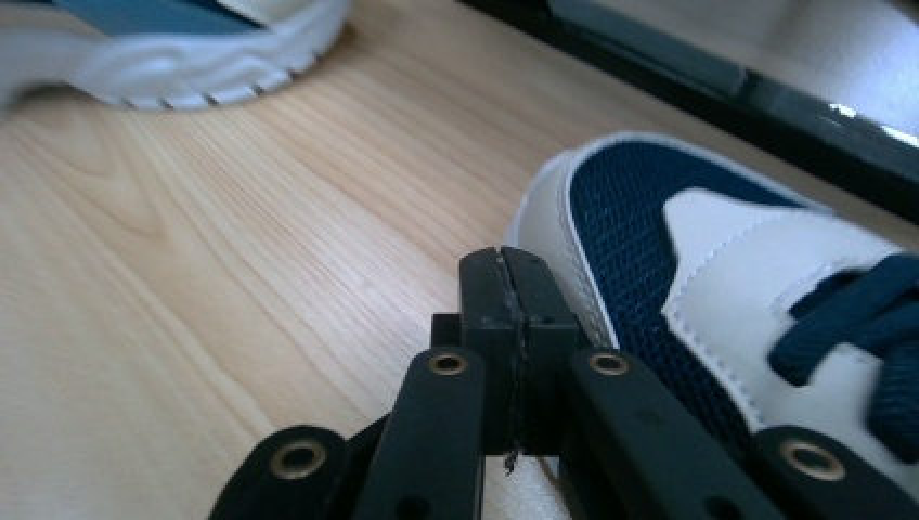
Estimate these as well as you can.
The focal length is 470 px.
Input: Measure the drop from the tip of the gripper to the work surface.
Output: approx. 3.1 centimetres
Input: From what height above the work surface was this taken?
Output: approx. 12.7 centimetres
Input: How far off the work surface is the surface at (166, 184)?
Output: approx. 0.0 centimetres
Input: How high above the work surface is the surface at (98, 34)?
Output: approx. 3.0 centimetres
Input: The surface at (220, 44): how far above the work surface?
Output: approx. 2.3 centimetres
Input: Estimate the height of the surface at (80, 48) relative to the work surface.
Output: approx. 2.5 centimetres
